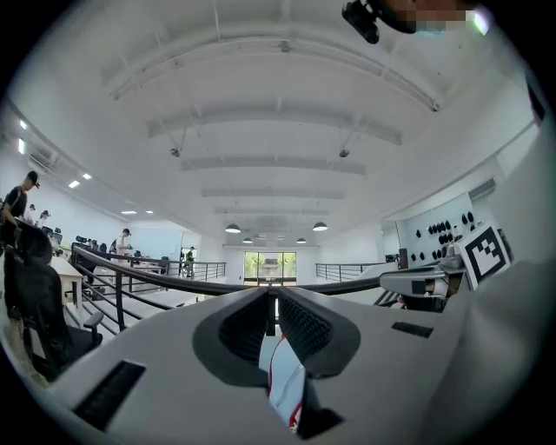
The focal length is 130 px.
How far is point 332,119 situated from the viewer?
213.7cm

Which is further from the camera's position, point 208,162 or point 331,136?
point 208,162

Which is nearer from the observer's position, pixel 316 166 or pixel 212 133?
pixel 212 133

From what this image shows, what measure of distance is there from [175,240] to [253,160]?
16.664 ft

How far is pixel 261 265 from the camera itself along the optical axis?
25.242 ft

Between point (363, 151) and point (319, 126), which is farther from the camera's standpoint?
point (363, 151)

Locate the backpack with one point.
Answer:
(282, 382)

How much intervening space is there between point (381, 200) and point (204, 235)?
724.5cm

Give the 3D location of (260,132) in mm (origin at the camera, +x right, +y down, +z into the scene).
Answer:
(-393, -2059, 2642)

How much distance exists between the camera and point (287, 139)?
2.856 meters

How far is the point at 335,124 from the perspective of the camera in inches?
85.14

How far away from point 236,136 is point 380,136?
131.88 inches

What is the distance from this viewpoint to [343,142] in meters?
2.757

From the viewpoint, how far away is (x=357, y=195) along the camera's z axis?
174.54 inches

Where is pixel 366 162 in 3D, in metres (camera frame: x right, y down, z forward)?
(2.680, -1.828, 3.315)

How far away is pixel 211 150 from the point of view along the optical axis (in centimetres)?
305.9

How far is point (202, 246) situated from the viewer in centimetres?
571.9

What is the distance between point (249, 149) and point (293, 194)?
8.086ft
